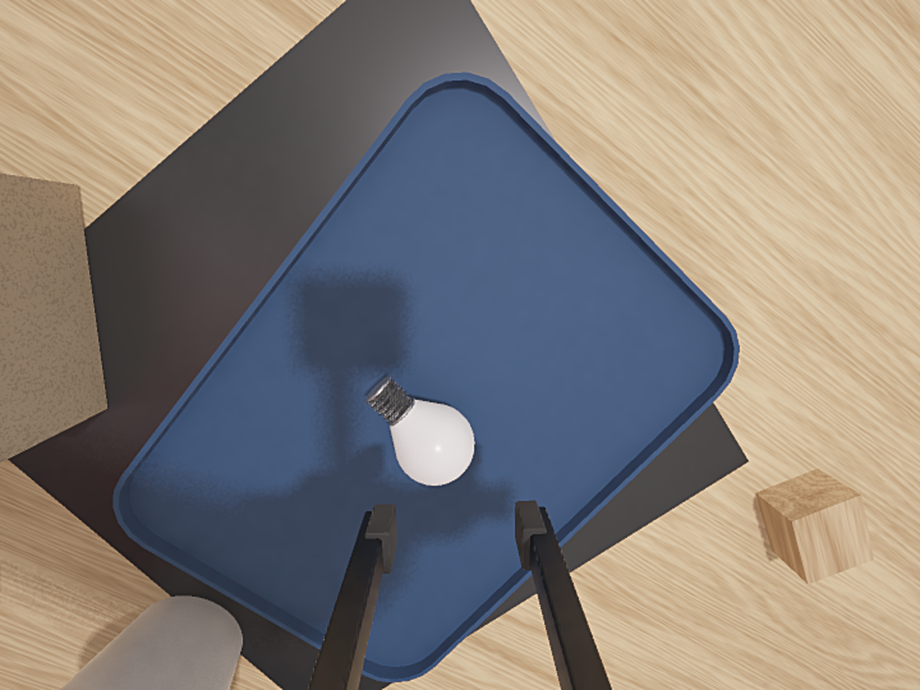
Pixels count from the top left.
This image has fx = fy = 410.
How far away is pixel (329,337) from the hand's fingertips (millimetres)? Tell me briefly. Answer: Straight-line range from the fingertips to pixel (329,337): 110 millimetres.
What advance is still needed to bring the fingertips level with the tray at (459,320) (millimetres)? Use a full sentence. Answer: Depth-wise, along the approach, the tray at (459,320) lies in front of the fingers by 80 millimetres.
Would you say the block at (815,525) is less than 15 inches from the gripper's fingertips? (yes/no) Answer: yes
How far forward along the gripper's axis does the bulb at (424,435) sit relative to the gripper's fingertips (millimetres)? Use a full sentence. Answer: The along-axis distance from the fingertips to the bulb at (424,435) works out to 47 millimetres.
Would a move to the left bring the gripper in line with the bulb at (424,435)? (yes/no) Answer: yes
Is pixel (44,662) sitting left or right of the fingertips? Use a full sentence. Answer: Horizontally, pixel (44,662) is offset from the gripper to the left.
